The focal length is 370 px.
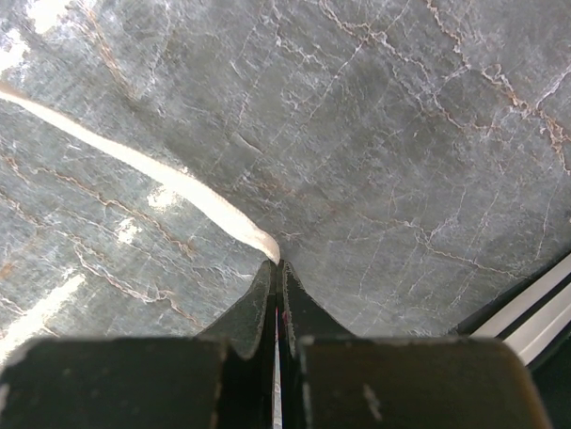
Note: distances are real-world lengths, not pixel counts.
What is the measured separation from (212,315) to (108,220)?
2.38 inches

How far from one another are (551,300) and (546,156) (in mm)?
63

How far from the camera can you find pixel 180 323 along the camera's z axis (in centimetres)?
16.5

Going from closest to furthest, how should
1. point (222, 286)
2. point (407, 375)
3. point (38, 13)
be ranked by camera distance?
point (407, 375) < point (38, 13) < point (222, 286)

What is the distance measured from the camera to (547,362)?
0.489 feet

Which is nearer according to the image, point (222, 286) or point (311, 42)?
point (311, 42)

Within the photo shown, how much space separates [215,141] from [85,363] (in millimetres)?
108

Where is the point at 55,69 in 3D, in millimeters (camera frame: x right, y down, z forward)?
(-74, -47, 117)

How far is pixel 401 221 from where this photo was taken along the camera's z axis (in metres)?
0.154

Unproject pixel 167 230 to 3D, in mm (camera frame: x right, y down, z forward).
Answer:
(-47, 7, 145)

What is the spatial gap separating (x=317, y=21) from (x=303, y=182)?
0.056m

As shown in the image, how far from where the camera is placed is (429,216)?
154mm

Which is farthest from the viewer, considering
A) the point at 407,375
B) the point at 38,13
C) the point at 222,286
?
the point at 222,286

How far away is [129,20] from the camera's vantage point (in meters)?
0.114

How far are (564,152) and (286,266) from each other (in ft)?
0.396

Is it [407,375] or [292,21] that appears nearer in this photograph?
[407,375]

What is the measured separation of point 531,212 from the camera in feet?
0.518

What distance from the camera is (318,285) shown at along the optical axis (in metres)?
0.163

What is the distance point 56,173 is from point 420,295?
0.160 metres

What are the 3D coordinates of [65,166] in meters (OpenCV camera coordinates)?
(-0.079, -0.017, 0.131)

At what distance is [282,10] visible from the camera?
117mm

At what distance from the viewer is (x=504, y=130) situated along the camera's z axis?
0.463 feet
